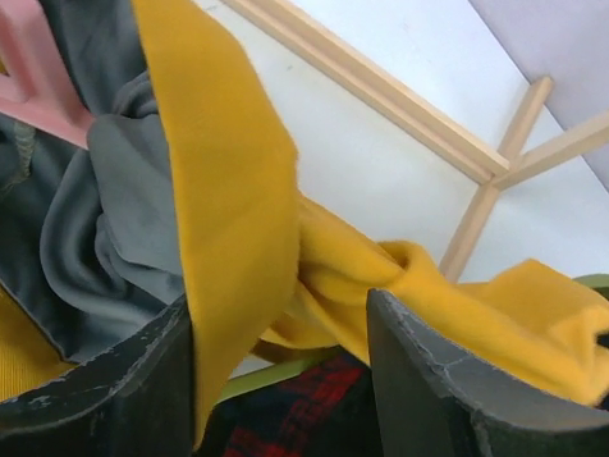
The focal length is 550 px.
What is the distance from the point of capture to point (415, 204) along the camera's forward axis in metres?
0.522

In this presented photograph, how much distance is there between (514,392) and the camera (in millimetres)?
80

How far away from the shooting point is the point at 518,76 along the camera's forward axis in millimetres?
592

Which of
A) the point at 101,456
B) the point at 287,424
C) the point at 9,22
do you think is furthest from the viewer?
the point at 287,424

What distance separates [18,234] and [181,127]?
98mm

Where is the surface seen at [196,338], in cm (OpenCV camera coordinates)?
(-2.4, 2.5, 12.3)

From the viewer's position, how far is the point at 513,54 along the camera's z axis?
59.2 centimetres

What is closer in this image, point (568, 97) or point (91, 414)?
point (91, 414)

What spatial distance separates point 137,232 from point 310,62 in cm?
40.3

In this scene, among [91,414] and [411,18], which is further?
[411,18]

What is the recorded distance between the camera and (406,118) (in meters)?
0.521

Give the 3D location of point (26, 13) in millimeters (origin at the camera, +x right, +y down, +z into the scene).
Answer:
(-66, -51, 129)

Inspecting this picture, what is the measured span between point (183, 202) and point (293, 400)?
8.17 inches

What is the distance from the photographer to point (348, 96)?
0.529 meters

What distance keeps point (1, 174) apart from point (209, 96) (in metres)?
0.110

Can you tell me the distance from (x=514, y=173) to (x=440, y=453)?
0.460 metres

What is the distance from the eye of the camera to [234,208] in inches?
5.38

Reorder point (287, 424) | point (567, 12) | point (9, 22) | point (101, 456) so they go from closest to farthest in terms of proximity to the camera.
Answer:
point (101, 456)
point (9, 22)
point (287, 424)
point (567, 12)

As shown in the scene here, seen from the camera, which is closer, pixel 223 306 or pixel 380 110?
pixel 223 306

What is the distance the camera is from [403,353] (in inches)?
3.90

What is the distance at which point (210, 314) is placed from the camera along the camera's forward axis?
130 millimetres

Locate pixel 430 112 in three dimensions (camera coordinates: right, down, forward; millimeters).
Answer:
(113, -104, 500)

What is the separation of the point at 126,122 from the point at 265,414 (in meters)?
0.199
